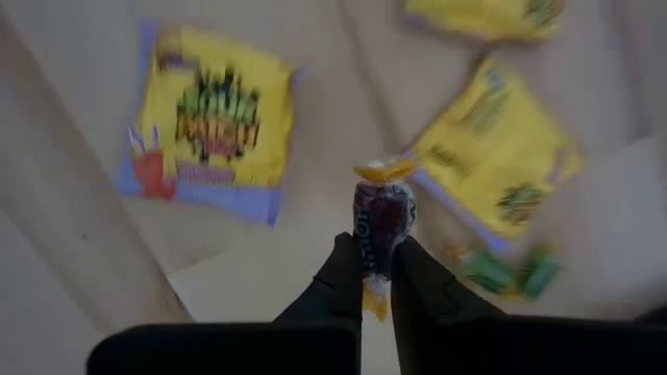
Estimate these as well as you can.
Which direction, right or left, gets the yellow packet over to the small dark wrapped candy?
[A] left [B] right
[B]

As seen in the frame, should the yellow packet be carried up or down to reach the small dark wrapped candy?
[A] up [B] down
[B]

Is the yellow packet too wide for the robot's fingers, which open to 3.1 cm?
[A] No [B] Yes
[B]

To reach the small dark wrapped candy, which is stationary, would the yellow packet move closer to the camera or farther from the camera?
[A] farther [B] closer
[B]

